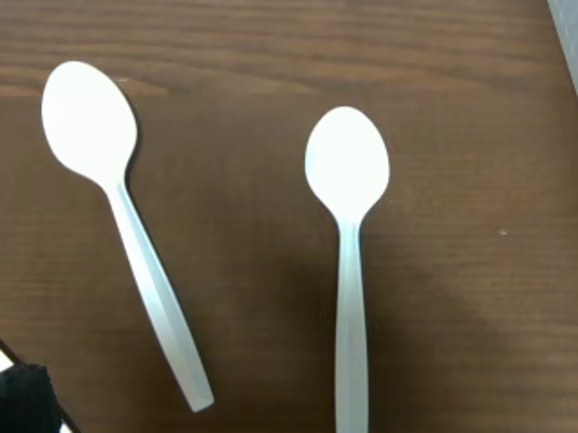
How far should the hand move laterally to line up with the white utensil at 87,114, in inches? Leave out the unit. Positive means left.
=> 4.2
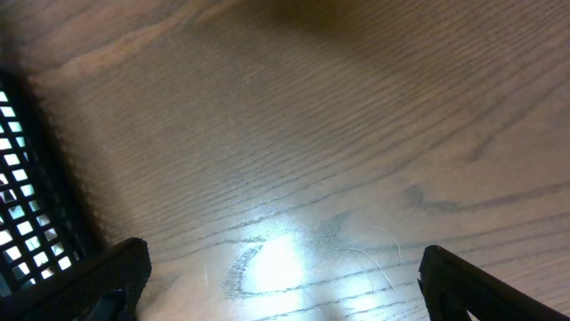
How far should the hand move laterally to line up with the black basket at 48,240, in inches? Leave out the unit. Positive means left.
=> 6.9
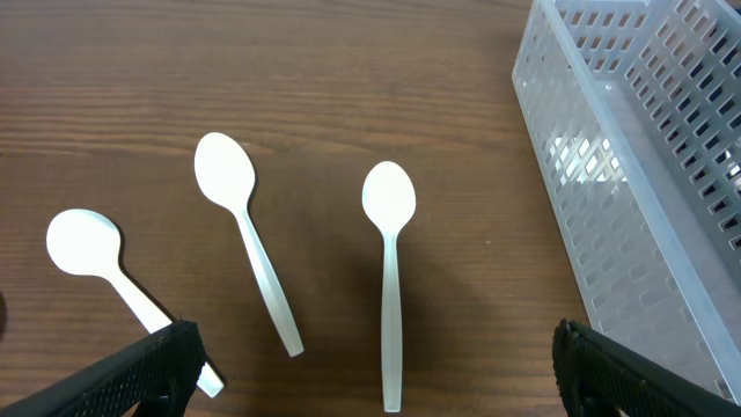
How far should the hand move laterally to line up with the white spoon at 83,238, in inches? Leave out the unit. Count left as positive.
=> 7.2
